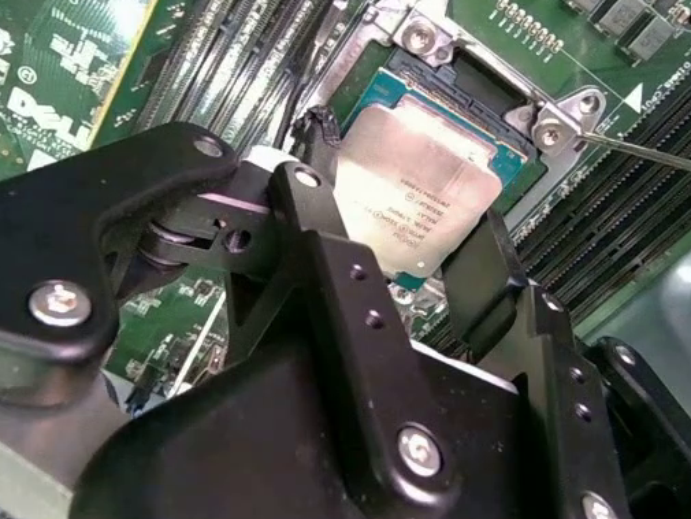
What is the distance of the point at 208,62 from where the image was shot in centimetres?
14.9

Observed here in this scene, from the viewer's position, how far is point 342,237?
99 millimetres

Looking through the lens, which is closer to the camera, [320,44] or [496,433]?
[496,433]

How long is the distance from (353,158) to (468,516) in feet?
0.299

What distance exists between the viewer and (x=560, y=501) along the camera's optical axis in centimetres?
6.7

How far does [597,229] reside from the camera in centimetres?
16.9

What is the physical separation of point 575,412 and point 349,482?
0.042 metres

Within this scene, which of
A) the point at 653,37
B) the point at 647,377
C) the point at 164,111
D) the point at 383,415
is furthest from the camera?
the point at 164,111

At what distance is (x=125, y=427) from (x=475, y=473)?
0.044 meters

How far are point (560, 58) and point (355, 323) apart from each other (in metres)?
0.110

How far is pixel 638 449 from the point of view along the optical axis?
0.327ft

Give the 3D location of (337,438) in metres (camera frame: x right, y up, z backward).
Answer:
(-0.001, -0.021, -0.066)

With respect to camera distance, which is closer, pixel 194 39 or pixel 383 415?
pixel 383 415

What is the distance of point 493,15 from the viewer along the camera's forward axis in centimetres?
13.9

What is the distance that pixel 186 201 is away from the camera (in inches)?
3.87

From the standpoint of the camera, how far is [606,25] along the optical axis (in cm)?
13.4

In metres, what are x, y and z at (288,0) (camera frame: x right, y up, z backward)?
(-0.015, 0.069, -0.140)

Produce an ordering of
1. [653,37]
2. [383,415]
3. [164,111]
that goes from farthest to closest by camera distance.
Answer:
[164,111] → [653,37] → [383,415]

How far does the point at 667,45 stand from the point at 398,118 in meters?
0.078

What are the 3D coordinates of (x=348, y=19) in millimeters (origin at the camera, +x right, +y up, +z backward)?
(1, 64, -142)

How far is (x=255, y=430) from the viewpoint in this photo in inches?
2.46

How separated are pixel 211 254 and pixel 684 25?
0.135m
